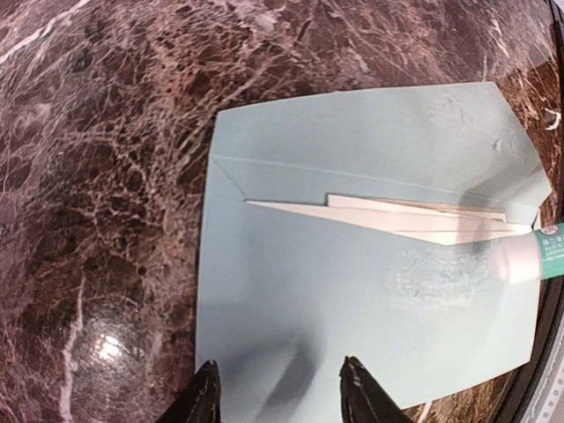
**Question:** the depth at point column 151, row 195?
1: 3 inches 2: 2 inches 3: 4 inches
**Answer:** 3: 4 inches

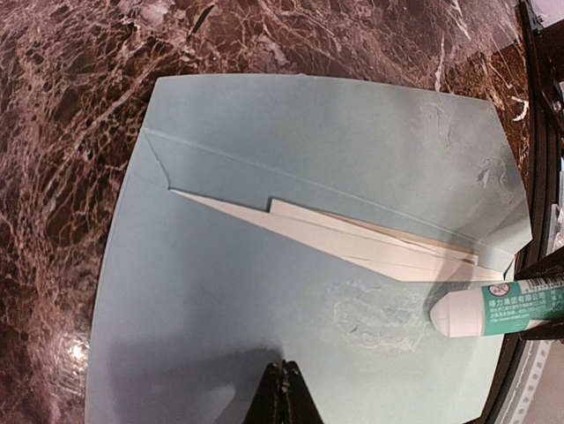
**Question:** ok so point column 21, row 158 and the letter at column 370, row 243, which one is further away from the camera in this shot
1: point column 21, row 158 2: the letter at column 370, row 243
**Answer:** 2: the letter at column 370, row 243

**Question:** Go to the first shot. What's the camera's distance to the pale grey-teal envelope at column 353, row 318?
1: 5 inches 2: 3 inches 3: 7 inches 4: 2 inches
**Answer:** 1: 5 inches

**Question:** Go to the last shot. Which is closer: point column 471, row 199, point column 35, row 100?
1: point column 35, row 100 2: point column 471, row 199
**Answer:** 1: point column 35, row 100

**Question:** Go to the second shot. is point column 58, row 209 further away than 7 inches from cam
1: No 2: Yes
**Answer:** 1: No

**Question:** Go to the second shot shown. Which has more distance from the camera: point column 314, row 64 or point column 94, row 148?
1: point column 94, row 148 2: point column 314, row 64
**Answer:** 2: point column 314, row 64

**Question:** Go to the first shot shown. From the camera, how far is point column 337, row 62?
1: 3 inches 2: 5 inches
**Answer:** 2: 5 inches

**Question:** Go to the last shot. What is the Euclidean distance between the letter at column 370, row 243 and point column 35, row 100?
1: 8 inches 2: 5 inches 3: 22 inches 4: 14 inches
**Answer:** 2: 5 inches

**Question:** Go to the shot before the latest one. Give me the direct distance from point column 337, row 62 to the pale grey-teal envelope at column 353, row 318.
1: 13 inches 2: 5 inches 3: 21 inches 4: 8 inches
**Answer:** 2: 5 inches

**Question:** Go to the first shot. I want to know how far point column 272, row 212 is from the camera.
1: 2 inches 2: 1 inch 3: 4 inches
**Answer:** 3: 4 inches

